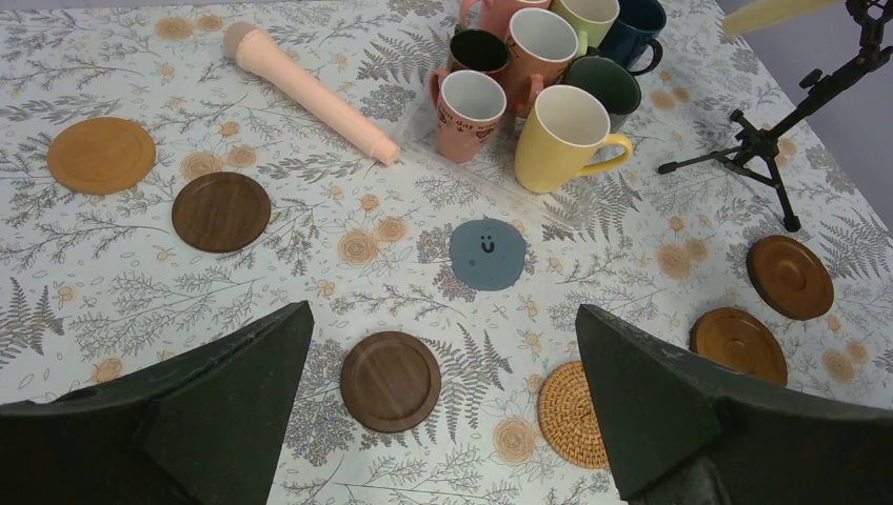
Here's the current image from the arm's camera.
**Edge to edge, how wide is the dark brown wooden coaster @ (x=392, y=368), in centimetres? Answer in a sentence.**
In reality, the dark brown wooden coaster @ (x=392, y=368) is 8.8 centimetres wide.

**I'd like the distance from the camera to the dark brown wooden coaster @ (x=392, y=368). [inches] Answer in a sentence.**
The camera sees the dark brown wooden coaster @ (x=392, y=368) at a depth of 16.2 inches.

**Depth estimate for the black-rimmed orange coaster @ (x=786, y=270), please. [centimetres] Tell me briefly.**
The depth of the black-rimmed orange coaster @ (x=786, y=270) is 55.6 centimetres.

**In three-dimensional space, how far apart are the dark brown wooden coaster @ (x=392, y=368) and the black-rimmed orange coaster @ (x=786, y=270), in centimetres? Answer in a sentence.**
Between the dark brown wooden coaster @ (x=392, y=368) and the black-rimmed orange coaster @ (x=786, y=270), the distance is 49.9 centimetres.

